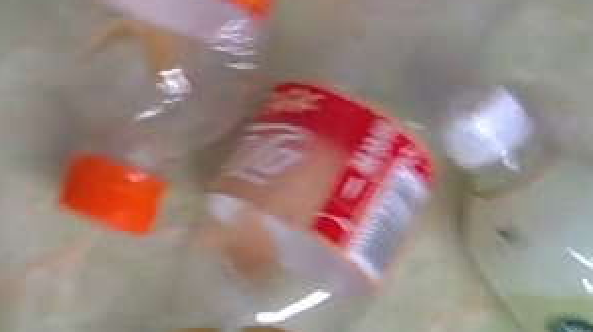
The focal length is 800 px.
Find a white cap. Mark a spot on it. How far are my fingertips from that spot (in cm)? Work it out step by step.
Where the fingertips would meet: at (229, 316), depth: about 9.5 cm
White cap: at (492, 128), depth: about 27.6 cm
Forward = object depth - fingertip depth = 27.6 - 9.5 = 18.1 cm
Right of the fingertips: about 9.3 cm
Down from the fingertips: about -0.9 cm
Straight-line distance = sqrt(forward^2 + right^2 + down^2) = sqrt(18.1^2 + 9.3^2 + (-0.9)^2) = 20.4 cm
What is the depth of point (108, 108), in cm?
27.2
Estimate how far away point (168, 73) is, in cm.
28.2
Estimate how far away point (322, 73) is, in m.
0.304
